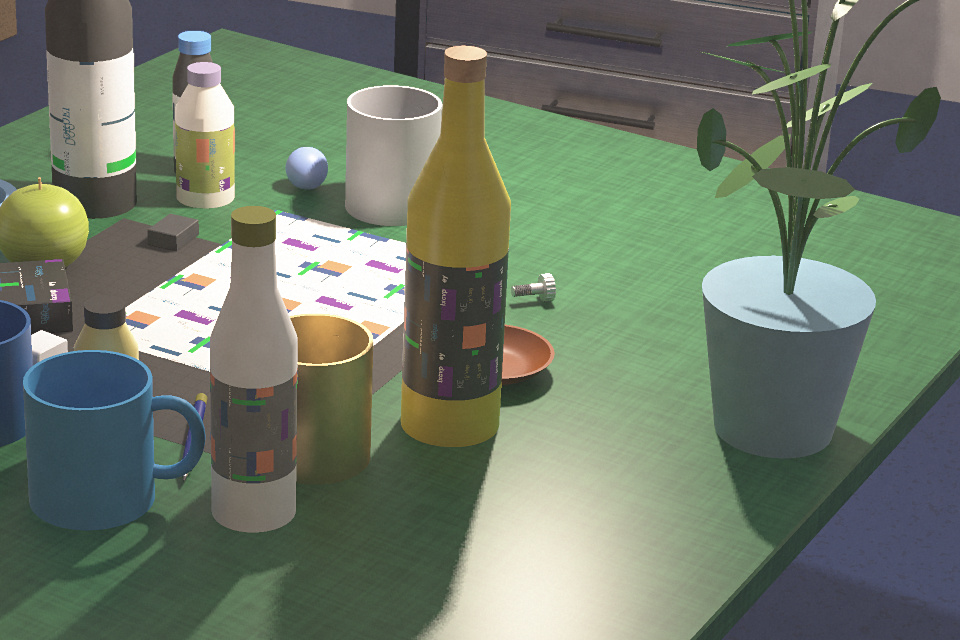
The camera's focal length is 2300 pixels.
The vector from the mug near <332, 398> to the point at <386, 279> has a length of 0.36 metres.
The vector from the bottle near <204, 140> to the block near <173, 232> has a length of 0.11 metres.
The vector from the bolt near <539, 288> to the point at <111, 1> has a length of 0.45 metres.
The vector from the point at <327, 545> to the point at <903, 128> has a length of 0.51 metres.
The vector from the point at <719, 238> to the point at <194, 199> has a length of 0.48 metres.
